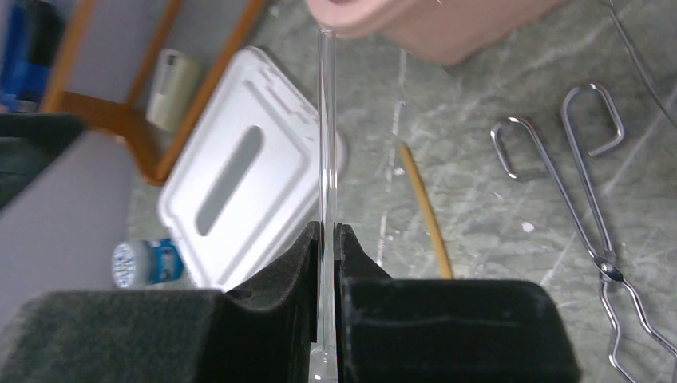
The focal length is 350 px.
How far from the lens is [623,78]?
221 mm

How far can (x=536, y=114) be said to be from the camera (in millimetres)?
249

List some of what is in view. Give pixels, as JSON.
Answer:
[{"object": "thin glass tube", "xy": [326, 119]}]

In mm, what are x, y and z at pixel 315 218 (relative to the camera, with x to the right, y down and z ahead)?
(-30, 30, 363)

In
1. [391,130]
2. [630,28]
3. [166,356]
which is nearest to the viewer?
[166,356]

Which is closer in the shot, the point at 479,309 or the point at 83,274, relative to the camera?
the point at 479,309

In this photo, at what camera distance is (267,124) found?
1.273 ft

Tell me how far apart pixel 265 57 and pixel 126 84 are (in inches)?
12.91

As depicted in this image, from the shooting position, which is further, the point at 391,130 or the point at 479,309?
the point at 391,130

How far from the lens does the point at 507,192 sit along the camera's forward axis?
258 millimetres

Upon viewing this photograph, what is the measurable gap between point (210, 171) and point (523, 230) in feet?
1.194

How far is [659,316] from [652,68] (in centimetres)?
15.2

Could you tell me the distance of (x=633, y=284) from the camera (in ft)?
0.702

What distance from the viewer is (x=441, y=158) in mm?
288

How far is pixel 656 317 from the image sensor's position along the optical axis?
0.207m

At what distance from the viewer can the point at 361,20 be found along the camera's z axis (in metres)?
0.167

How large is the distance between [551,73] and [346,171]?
18.7 cm

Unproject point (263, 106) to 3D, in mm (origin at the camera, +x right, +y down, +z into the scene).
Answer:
(-92, -95, 394)
